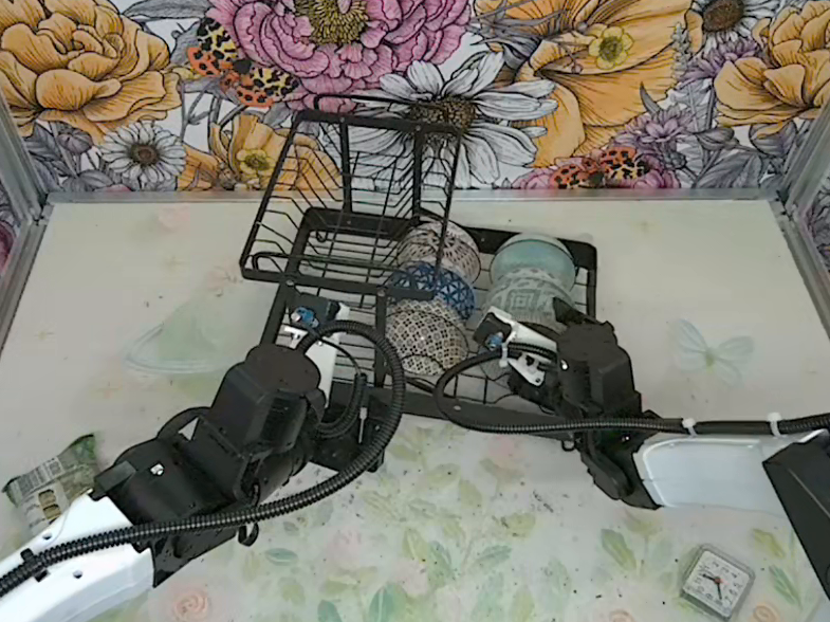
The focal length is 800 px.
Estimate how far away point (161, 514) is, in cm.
52.1
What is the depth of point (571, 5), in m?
1.04
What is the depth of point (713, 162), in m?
1.25
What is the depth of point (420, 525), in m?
0.91
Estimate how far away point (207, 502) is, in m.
0.54
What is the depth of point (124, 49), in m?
1.08
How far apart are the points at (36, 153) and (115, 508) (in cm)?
84.2
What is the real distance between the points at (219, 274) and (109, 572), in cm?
68.3
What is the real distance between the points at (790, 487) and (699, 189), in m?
0.86
